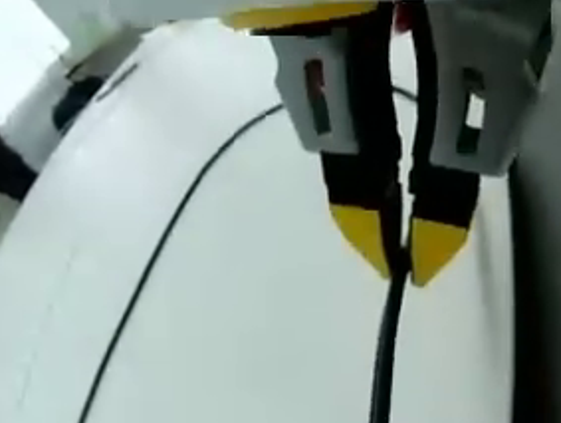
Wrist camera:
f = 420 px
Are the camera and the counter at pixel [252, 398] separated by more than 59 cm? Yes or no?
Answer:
No.
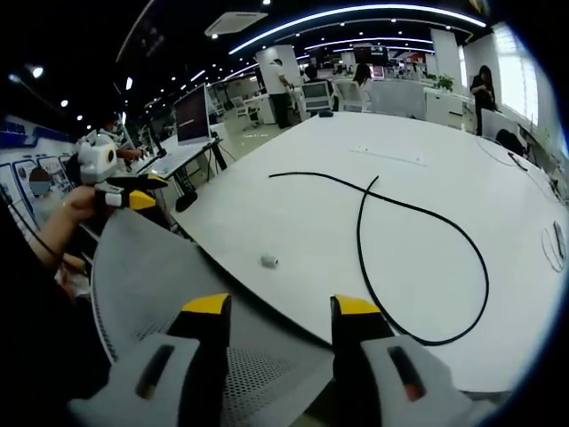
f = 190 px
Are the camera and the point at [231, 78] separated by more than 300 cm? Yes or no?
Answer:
Yes.
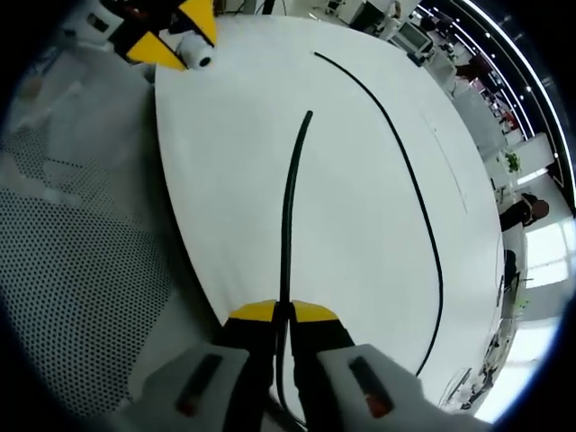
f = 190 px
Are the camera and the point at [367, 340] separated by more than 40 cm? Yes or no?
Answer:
No.
